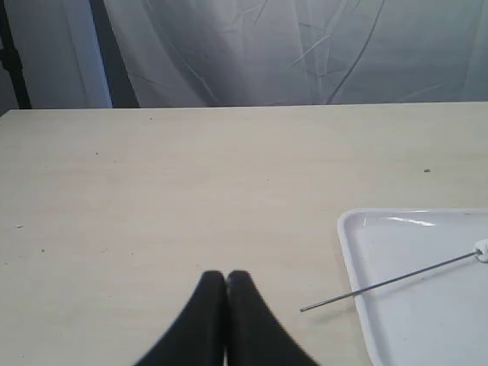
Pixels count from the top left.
Along the tool's pointing axis, how far past the tip is the tray near (429, 323) in centimeters?
15.8cm
The tray near (429, 323) is on the left or the right of the end effector?
Right
Up or down, in the image from the gripper's camera, to point the fingers at the tray near (429, 323)?
Down
